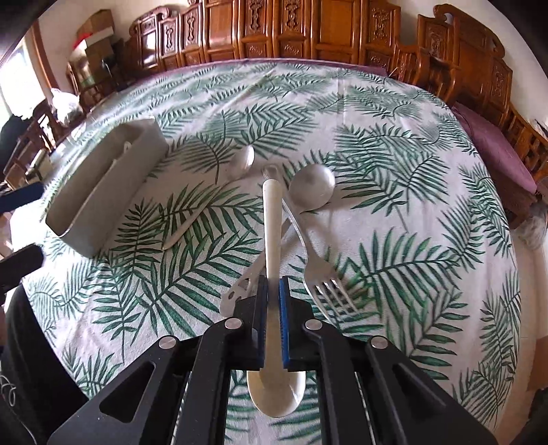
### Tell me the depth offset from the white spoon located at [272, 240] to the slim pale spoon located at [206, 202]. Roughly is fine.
Depth difference is 8 centimetres.

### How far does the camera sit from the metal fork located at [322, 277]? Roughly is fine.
It's roughly 16 centimetres from the lens.

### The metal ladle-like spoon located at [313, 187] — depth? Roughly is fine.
The metal ladle-like spoon located at [313, 187] sits about 19 centimetres away.

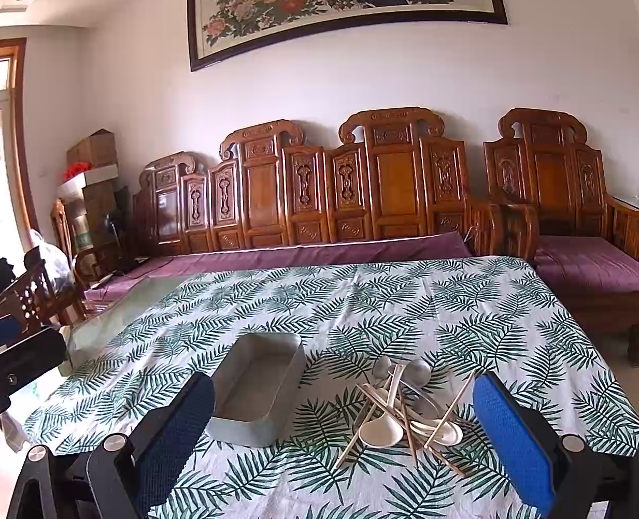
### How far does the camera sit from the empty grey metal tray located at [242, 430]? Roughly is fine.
It's roughly 36 centimetres from the lens.

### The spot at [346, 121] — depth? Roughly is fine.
The spot at [346, 121] sits about 150 centimetres away.

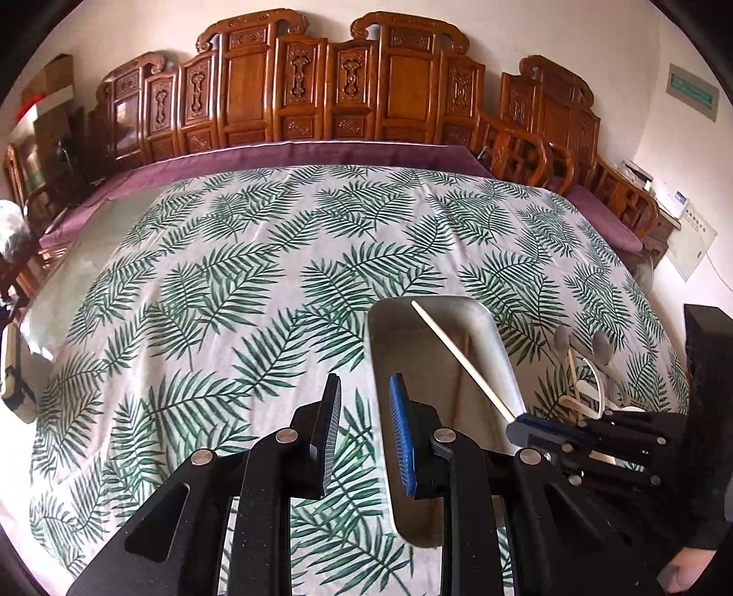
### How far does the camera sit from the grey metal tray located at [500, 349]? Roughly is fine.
It's roughly 23 centimetres from the lens.

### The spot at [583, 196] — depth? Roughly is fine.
The spot at [583, 196] sits about 95 centimetres away.

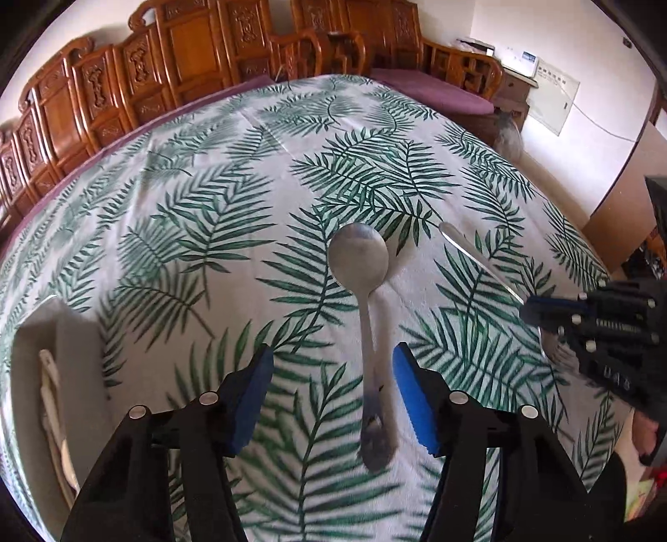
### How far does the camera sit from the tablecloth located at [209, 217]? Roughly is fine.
It's roughly 22 centimetres from the lens.

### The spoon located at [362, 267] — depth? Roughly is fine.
The spoon located at [362, 267] sits about 18 centimetres away.

